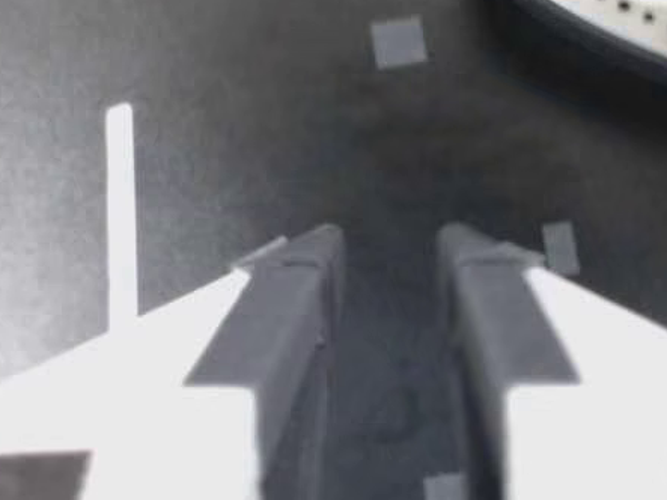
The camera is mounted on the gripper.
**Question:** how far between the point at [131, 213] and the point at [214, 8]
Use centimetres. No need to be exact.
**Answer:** The distance is about 9 cm.

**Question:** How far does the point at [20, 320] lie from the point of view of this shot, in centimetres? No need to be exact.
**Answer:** Looks like 35 cm.

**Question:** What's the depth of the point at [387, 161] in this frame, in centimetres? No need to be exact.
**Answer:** Maybe 35 cm.

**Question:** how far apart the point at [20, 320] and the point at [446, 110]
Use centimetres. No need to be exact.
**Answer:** About 17 cm, straight-line.

